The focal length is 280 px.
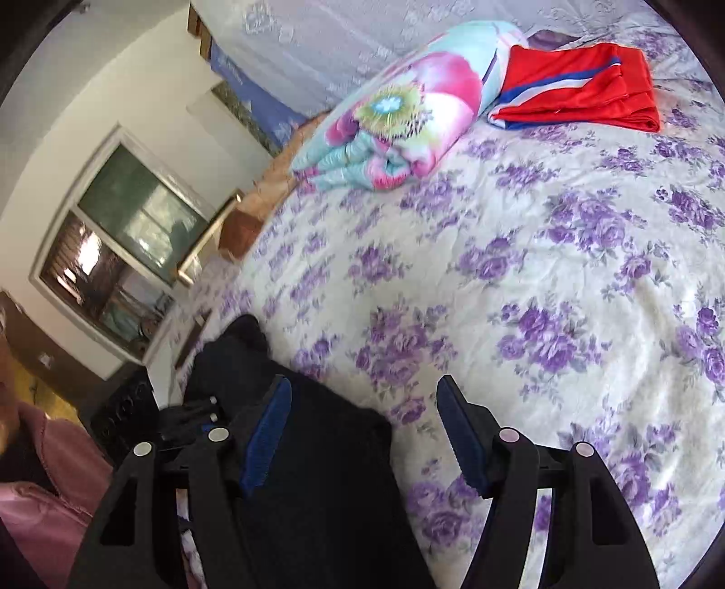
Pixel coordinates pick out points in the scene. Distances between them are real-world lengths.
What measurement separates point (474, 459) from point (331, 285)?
241 millimetres

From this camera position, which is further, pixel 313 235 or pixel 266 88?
pixel 266 88

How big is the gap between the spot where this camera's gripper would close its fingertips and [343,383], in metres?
0.087

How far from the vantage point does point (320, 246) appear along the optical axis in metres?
0.374

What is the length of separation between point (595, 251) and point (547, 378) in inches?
3.39

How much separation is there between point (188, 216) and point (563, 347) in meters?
1.952

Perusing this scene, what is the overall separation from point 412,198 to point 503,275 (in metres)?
0.156

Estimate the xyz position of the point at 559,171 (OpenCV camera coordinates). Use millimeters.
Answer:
(163, -115, 171)

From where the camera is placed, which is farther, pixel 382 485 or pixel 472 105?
pixel 472 105

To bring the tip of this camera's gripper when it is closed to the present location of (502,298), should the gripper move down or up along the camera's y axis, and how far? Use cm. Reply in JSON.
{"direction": "up", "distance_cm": 4.3}

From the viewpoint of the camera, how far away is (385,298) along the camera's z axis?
23.1cm

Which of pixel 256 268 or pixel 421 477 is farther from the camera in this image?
pixel 256 268

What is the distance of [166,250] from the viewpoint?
4.895ft

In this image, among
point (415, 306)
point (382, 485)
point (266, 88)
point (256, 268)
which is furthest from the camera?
point (266, 88)

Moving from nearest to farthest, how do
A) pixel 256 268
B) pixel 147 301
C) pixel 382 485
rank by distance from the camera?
1. pixel 382 485
2. pixel 256 268
3. pixel 147 301

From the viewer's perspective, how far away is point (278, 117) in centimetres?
106.6

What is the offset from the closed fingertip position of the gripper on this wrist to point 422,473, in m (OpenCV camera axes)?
(0.031, 0.054, 0.003)

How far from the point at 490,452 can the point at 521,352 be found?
0.086 meters

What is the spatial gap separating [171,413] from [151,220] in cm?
182.7

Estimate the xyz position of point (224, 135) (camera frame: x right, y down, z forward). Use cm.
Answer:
(-88.4, -109.1, 134.5)

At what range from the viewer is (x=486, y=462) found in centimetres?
6.5

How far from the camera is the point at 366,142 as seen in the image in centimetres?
31.7

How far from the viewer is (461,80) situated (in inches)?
10.79

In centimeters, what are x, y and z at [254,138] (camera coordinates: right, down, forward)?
(-70.7, -108.1, 143.9)

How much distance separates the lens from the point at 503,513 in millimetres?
43

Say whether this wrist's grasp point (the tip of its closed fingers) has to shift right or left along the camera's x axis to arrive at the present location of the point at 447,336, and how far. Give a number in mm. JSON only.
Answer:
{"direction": "right", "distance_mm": 52}

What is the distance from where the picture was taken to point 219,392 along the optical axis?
0.246 m
